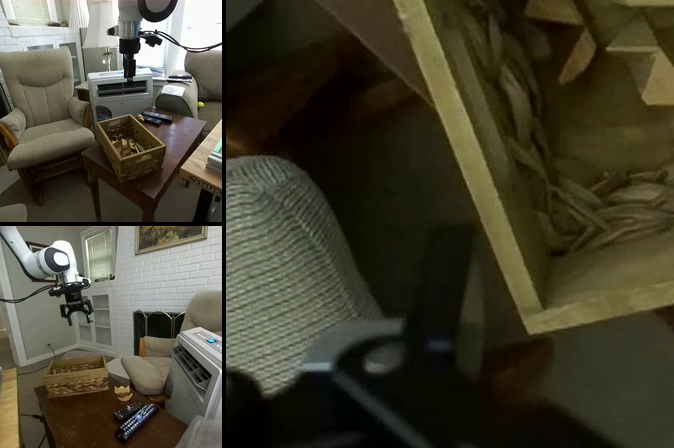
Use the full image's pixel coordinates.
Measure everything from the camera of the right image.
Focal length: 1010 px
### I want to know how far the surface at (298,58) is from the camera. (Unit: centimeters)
108.4 cm.

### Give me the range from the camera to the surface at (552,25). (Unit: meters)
0.469 m.

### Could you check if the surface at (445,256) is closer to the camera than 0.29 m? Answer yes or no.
Yes.

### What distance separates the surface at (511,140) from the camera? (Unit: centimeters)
43.9 cm.

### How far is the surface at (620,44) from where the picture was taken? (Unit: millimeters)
460 mm.

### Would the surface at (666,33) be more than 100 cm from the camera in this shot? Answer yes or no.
No.

